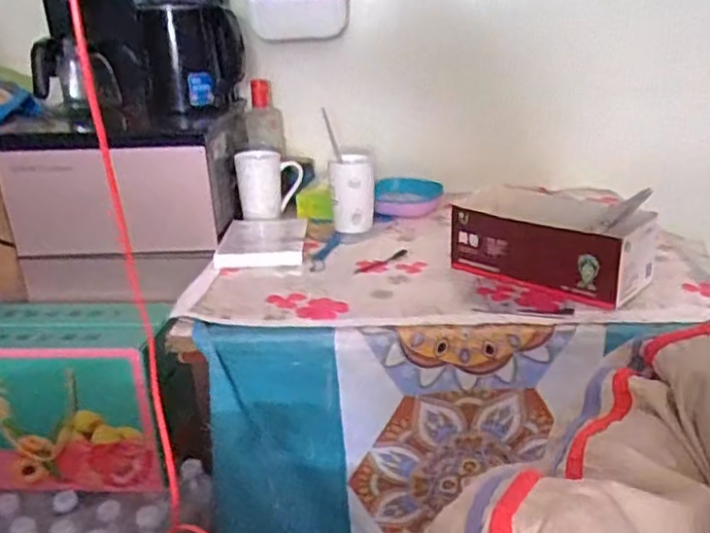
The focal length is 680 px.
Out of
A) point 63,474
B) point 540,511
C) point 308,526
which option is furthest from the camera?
point 63,474

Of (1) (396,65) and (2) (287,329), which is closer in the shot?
(2) (287,329)

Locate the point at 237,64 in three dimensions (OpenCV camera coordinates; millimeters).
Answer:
(-192, -332, 1151)

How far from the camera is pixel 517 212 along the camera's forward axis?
2.844 ft

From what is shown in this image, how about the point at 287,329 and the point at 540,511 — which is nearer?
the point at 540,511

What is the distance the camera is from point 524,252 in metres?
0.861

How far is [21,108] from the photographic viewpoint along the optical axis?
118.3 centimetres

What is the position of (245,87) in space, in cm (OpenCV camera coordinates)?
(-18.6, -30.6, 119.3)

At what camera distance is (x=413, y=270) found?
968 mm

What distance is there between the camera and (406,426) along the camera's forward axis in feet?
2.725

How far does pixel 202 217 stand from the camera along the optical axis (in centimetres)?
103.4

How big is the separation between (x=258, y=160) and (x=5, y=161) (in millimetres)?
369

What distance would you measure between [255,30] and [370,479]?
0.718 meters

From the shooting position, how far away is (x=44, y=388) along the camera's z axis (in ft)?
3.159

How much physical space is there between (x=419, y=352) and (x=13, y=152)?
68.6 centimetres

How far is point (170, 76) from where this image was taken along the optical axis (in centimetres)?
111.0

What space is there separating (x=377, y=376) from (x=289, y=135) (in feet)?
2.013

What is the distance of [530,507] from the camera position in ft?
0.853

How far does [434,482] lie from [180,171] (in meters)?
0.558

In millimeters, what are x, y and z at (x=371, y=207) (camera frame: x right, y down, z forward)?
(28, -95, 1106)

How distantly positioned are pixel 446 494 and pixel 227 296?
382 mm

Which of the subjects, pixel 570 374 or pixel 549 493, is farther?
pixel 570 374

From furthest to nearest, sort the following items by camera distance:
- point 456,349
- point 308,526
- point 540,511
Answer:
point 308,526 → point 456,349 → point 540,511
